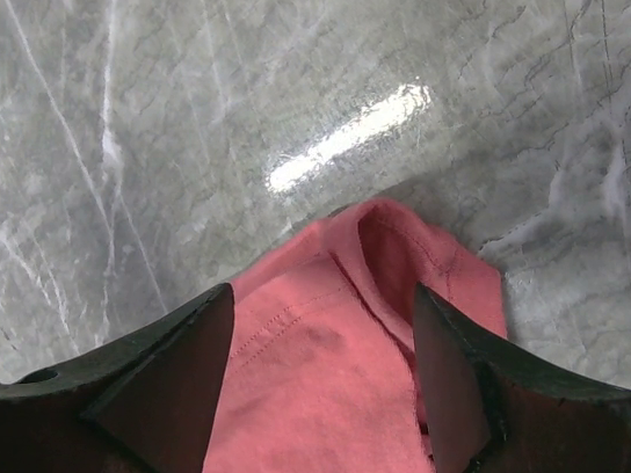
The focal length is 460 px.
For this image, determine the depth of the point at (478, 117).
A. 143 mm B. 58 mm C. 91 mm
A
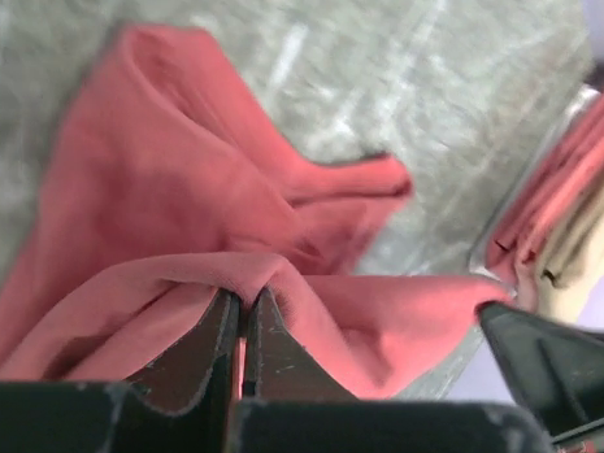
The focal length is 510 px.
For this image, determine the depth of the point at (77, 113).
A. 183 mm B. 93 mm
A
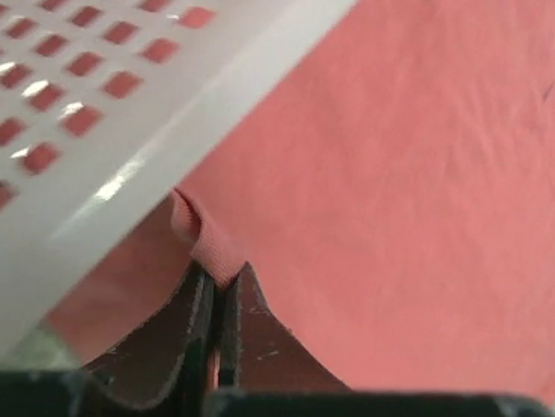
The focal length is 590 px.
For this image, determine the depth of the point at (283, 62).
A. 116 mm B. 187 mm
A
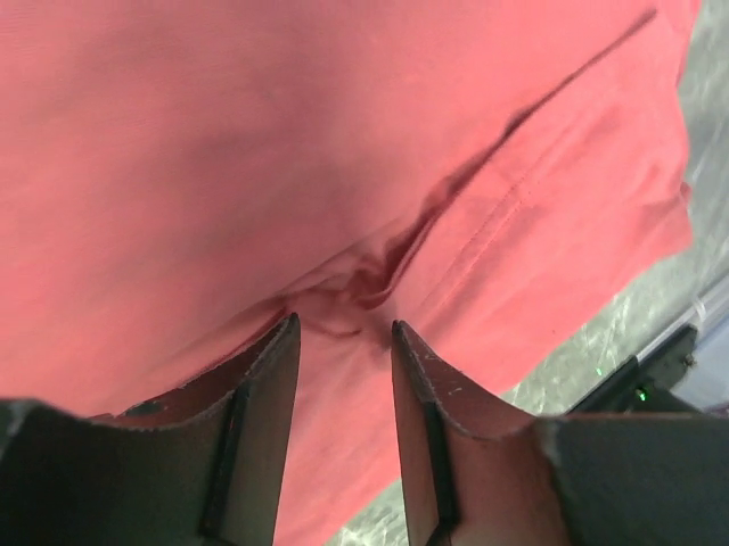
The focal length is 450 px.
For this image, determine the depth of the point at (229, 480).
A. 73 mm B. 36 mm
A
